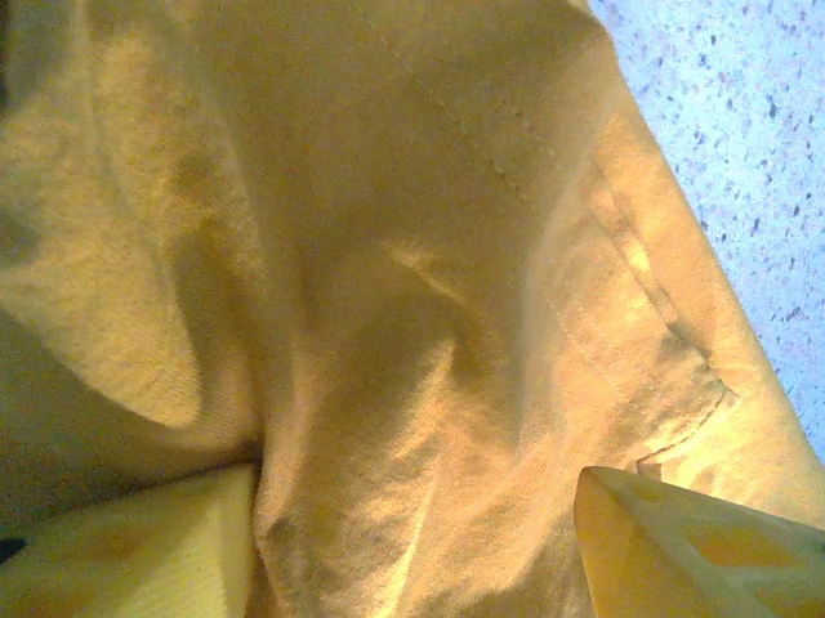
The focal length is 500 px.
range to the cloth at column 374, row 250 from gripper tips (m): 0.045
